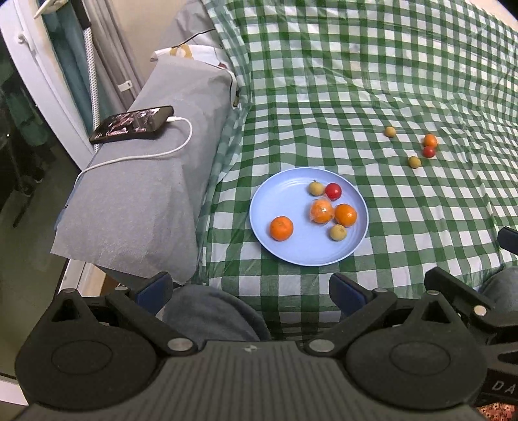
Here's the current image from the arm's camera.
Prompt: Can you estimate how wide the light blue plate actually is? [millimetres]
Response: approximately 197 mm

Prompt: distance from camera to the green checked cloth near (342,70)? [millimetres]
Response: approximately 583 mm

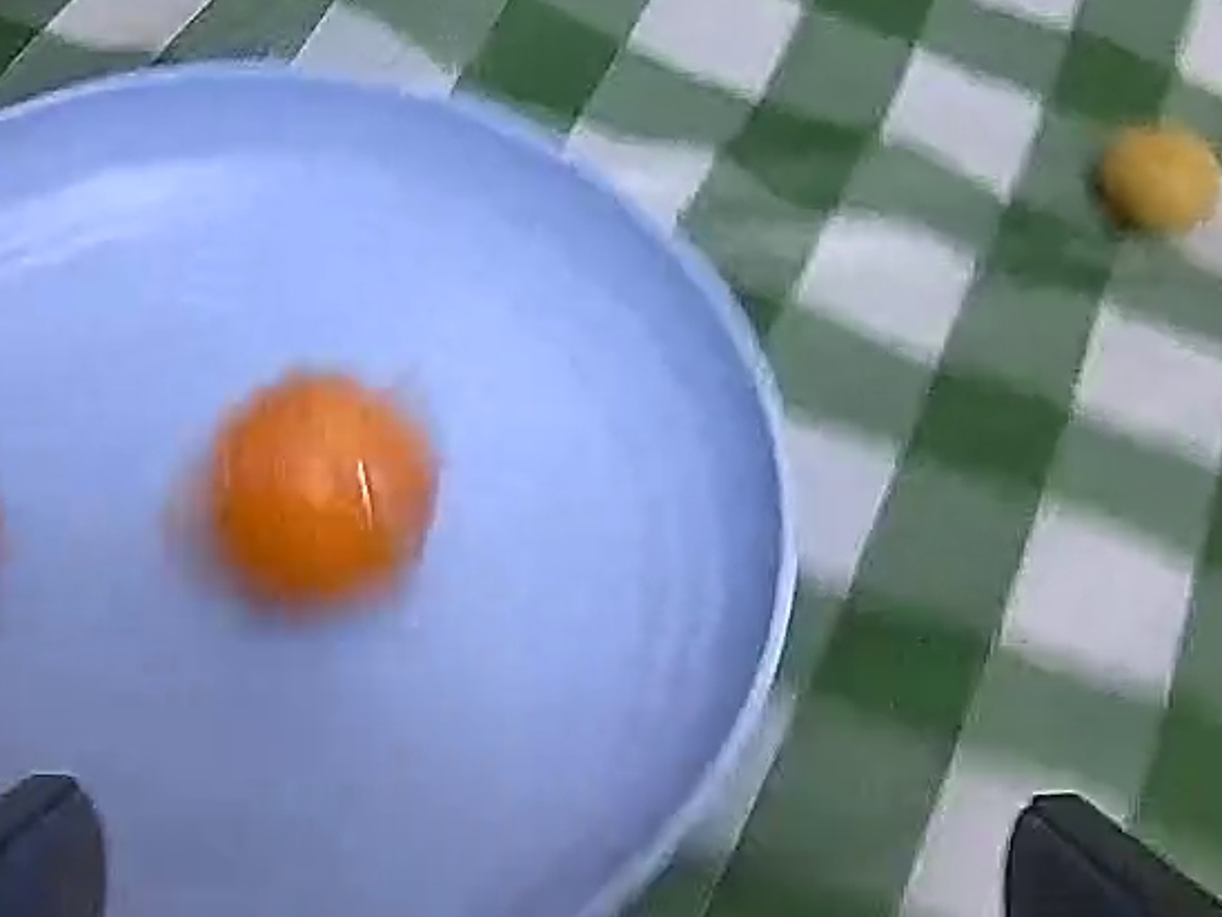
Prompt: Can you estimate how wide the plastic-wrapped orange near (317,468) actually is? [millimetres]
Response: approximately 36 mm

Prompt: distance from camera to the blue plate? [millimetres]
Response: approximately 256 mm

